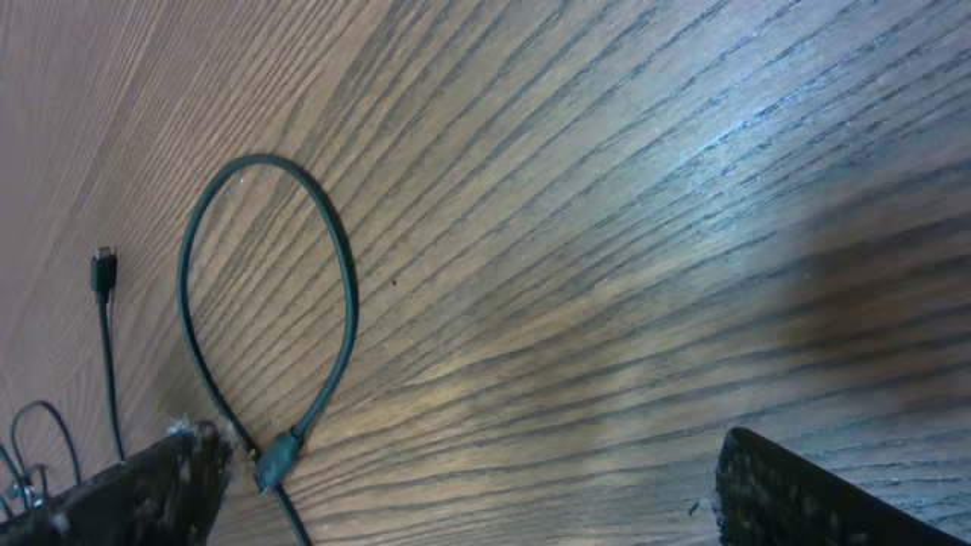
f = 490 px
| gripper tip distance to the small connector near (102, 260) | 32cm |
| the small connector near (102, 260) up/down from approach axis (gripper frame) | 5cm down |
